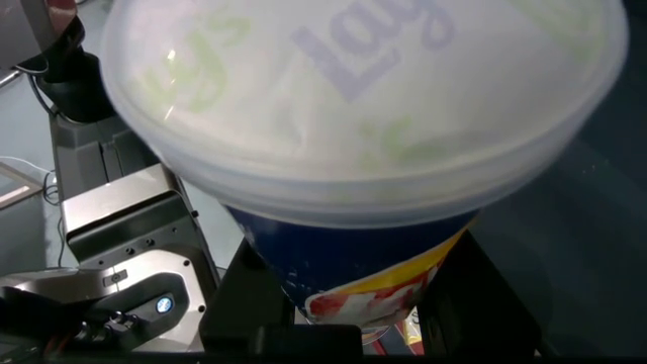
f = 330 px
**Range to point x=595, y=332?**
Point x=595, y=332 sits 18.0 centimetres from the camera.

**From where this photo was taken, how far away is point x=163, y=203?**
Along the camera's viewing axis, point x=163, y=203 is 42.2 centimetres out.

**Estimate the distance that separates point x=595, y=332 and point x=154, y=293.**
The distance of point x=595, y=332 from point x=154, y=293 is about 39.2 centimetres.

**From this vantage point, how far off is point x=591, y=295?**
The estimated depth of point x=591, y=295 from the camera is 18.9 centimetres.

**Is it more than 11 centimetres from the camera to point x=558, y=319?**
yes

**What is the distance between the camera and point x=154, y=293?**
Point x=154, y=293 has a depth from the camera of 37.3 centimetres.

